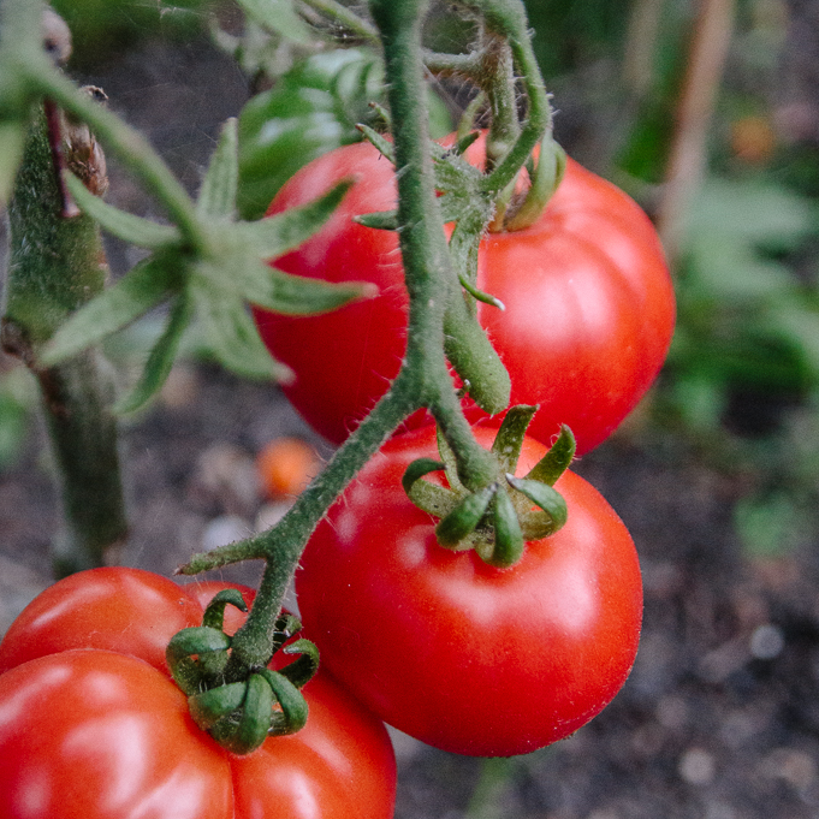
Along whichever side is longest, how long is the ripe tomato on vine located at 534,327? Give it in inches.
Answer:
3.1 inches.
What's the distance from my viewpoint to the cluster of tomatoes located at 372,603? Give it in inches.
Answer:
10.0 inches.
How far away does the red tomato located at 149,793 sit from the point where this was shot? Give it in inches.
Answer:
9.8 inches.
